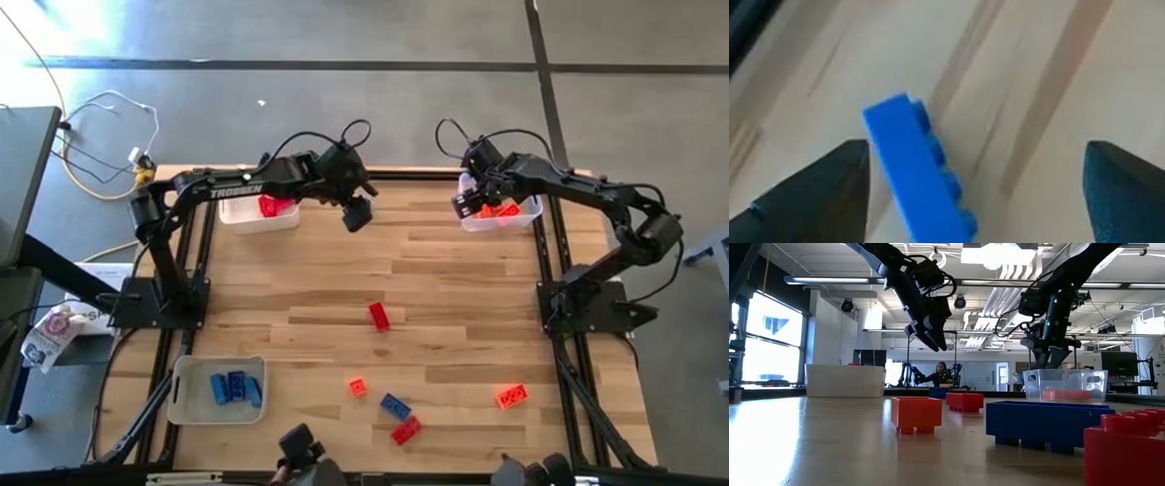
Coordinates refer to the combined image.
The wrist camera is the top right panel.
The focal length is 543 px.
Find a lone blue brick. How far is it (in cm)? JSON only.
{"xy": [920, 182], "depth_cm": 20.6}
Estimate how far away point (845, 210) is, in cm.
8.5
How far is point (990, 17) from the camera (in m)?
0.257
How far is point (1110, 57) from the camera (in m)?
0.247
